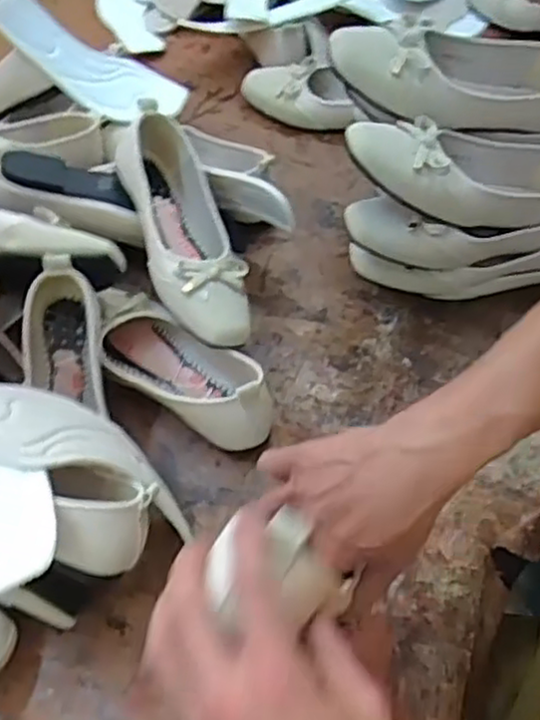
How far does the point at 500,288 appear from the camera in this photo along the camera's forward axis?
2.355 feet

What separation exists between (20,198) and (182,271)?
0.185m

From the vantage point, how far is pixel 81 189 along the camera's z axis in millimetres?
718

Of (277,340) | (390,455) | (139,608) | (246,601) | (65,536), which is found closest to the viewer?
(246,601)

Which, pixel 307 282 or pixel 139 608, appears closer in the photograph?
pixel 139 608

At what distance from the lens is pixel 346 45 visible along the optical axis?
61.9 cm

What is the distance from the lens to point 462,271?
67.3 centimetres

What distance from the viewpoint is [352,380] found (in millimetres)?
681

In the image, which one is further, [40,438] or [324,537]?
[40,438]

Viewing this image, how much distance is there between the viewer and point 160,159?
28.67 inches

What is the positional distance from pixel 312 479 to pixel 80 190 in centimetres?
41.2

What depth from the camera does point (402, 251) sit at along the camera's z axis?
0.642 m

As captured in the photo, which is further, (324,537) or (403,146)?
(403,146)

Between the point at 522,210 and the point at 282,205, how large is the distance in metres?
0.224

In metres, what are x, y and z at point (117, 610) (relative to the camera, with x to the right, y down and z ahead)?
(-0.123, 0.201, 0.564)

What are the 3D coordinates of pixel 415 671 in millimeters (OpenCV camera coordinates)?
(109, 233, 525)

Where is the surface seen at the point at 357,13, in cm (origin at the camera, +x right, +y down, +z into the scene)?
(11.6, -46.2, 99.6)

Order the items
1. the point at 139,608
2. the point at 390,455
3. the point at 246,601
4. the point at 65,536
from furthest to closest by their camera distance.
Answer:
the point at 139,608, the point at 65,536, the point at 390,455, the point at 246,601

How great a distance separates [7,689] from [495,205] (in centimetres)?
55.9

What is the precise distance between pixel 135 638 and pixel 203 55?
810 millimetres

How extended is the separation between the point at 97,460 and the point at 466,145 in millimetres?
424

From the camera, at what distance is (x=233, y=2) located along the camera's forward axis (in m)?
1.019

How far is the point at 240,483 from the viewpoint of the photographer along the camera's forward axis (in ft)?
2.097
